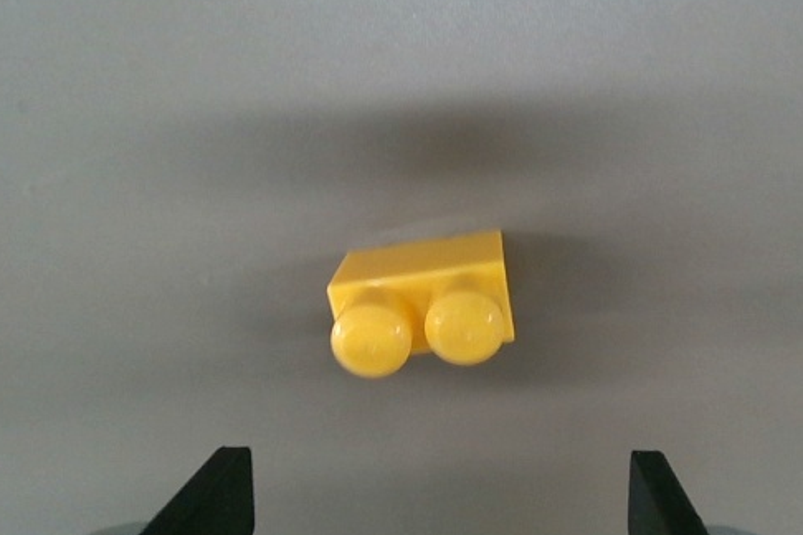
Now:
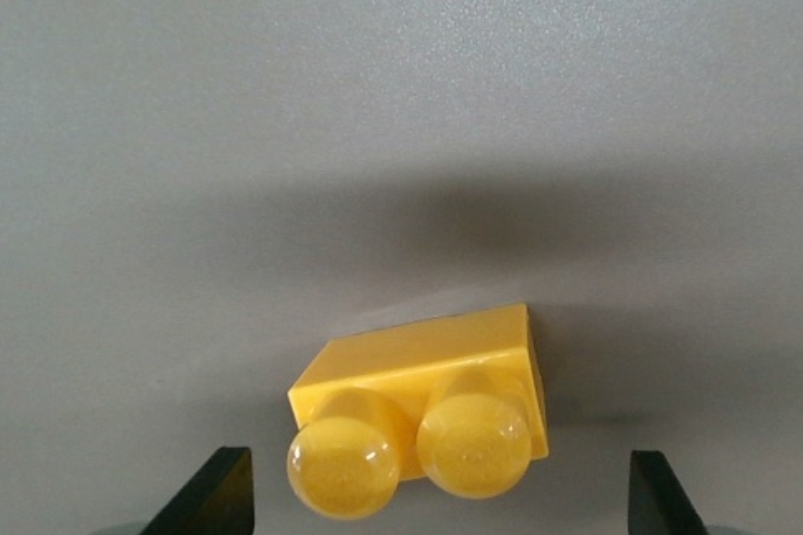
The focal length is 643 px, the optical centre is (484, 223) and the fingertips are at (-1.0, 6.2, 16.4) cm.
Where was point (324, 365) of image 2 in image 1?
[350, 269]
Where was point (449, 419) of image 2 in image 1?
[447, 310]
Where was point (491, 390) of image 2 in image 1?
[477, 290]
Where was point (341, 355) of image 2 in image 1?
[363, 262]
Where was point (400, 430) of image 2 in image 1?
[412, 316]
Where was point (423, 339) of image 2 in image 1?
[425, 253]
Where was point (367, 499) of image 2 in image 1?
[388, 361]
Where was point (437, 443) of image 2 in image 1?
[438, 326]
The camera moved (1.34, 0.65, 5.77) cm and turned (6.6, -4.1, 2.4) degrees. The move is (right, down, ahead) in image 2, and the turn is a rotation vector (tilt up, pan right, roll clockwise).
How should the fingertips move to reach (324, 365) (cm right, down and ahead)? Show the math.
In image 1: (350, 269)
Lens distortion: small
Without the rotation = (350, 269) rotated by (-6.6, 4.1, -2.4) degrees = (399, 348)
Parallax in x = 399 - 324 = 75 px
Pixels from centre = 399 - 484 = -85 px
Depth = (focal length * move right - pixels from centre * move ahead) / parallax = (643 * 1.34 - (-85) * 5.77) / 75 = (861.62 - (-490.45)) / 75 = 1352.07 / 75 = 18.0 cm
Right of the camera = (x - centre x) * depth / focal length = (324 - 484) * 18.0 / 643 = -4.5 cm
Down from the camera = (y - centre y) * depth / focal length = (365 - 223) * 18.0 / 643 = 4.0 cm
From the fingertips = (right, down, depth) - fingertips = (-4.5, 4.0, 18.0) - (-1.0, 6.2, 16.4) = (-3.5, -2.2, 1.6) cm
Between the fingers? no
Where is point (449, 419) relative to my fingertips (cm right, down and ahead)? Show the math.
In image 1: (447, 310)
Lens distortion: small
Without the rotation = (447, 310) rotated by (-6.6, 4.1, -2.4) degrees = (498, 387)
Parallax in x = 498 - 449 = 49 px
Pixels from centre = 498 - 484 = 14 px
Depth = (focal length * move right - pixels from centre * move ahead) / parallax = (643 * 1.34 - 14 * 5.77) / 49 = (861.62 - 80.78) / 49 = 780.84 / 49 = 15.9 cm
Right of the camera = (x - centre x) * depth / focal length = (449 - 484) * 15.9 / 643 = -0.9 cm
Down from the camera = (y - centre y) * depth / focal length = (419 - 223) * 15.9 / 643 = 4.8 cm
From the fingertips = (right, down, depth) - fingertips = (-0.9, 4.8, 15.9) - (-1.0, 6.2, 16.4) = (0.1, -1.4, -0.5) cm
Between the fingers? maybe
